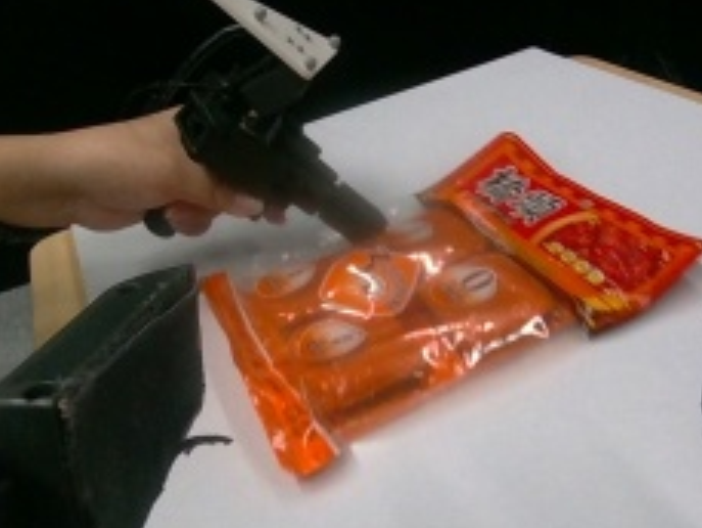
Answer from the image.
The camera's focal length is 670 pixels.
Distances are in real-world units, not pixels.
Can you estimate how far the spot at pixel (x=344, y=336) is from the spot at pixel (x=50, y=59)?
102.6 centimetres

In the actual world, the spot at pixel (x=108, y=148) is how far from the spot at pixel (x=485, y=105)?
35.5 centimetres

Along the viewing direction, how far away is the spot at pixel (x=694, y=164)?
46.3 centimetres

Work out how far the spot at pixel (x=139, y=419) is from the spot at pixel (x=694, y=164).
47.9 centimetres

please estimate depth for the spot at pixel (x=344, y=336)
35.3 centimetres

